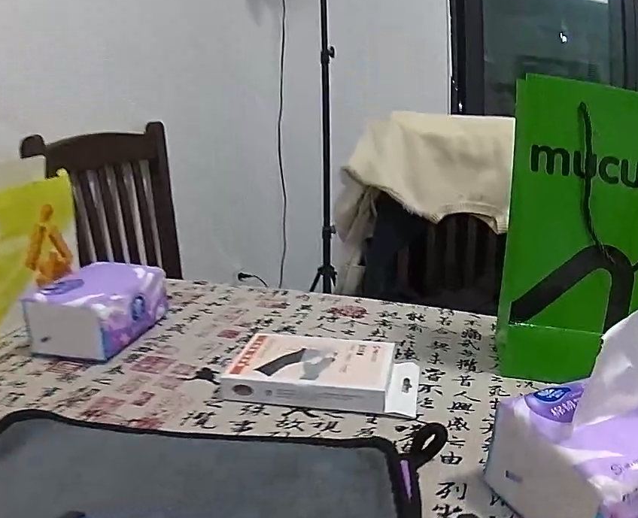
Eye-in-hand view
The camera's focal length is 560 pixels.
Depth estimate for the spot at pixel 85,210, please. In metres, please.
1.06 m
Point to a tissue pack.
611,469
What's the distance to the spot at pixel 380,196 from the camera position (metres)?
1.35 m
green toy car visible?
no
